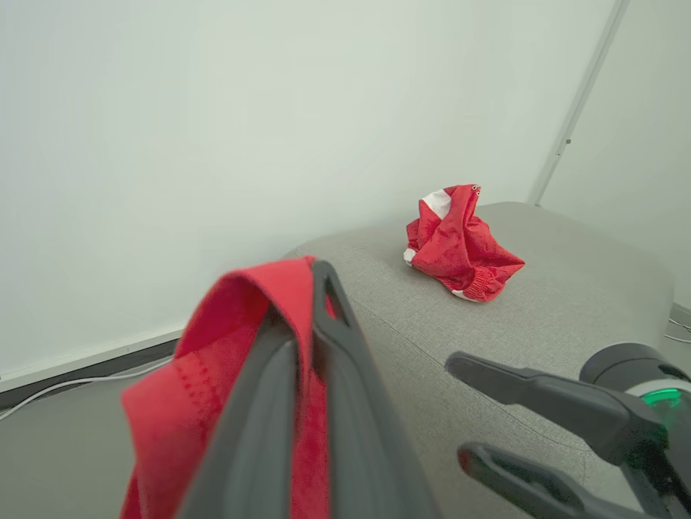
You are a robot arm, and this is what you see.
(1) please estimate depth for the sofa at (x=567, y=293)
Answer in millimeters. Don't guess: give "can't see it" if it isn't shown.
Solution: 605 mm
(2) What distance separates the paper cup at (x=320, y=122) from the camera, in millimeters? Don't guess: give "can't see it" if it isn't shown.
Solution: can't see it
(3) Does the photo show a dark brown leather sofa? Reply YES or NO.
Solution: NO
